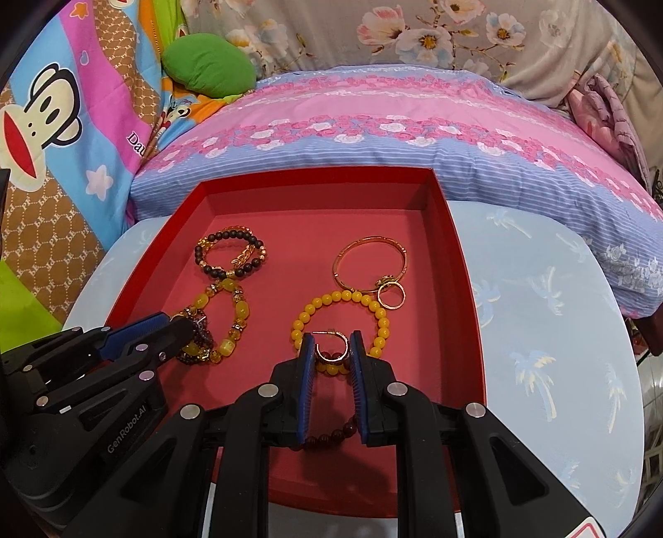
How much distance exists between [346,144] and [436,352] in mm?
254

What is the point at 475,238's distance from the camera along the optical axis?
20.8 centimetres

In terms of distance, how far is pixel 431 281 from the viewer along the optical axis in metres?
0.185

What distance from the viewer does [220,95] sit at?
575 mm

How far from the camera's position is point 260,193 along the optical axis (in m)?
0.247

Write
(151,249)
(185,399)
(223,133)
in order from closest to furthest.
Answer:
(185,399) < (151,249) < (223,133)

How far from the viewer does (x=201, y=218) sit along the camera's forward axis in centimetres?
25.0

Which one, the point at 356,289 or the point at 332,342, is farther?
the point at 356,289

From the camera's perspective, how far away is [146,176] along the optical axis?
33.5 cm

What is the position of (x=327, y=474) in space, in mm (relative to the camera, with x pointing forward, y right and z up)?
(112, -3, -109)

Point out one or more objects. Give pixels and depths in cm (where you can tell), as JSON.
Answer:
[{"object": "dark red bead bracelet", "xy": [332, 435]}, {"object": "small ring", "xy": [392, 296]}, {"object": "yellow bead bracelet", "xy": [305, 319]}, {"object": "green cushion", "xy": [207, 66]}, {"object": "table", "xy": [539, 311], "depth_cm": 15.4}, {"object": "gold bangle", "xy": [369, 265]}]

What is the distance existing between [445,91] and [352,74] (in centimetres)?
33.9

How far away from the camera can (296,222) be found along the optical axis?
0.245 meters

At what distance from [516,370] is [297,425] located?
0.490ft

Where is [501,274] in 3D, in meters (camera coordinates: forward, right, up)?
(0.180, 0.140, 0.004)

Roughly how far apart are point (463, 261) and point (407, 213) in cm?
11.8

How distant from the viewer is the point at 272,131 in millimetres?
347

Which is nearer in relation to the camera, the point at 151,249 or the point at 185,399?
the point at 185,399
